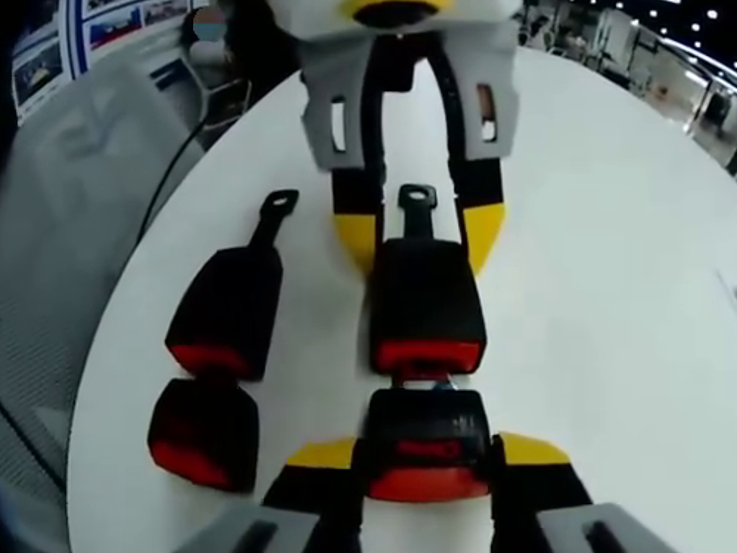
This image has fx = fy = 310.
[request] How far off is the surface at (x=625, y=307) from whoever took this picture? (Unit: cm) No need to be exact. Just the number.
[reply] 16
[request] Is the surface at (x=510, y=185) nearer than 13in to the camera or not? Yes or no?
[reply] Yes
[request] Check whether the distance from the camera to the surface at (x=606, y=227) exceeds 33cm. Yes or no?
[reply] No
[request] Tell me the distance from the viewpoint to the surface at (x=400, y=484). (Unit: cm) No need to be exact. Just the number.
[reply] 9
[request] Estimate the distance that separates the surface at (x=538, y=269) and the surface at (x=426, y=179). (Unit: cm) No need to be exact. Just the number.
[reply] 12
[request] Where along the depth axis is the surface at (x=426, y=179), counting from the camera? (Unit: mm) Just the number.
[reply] 249
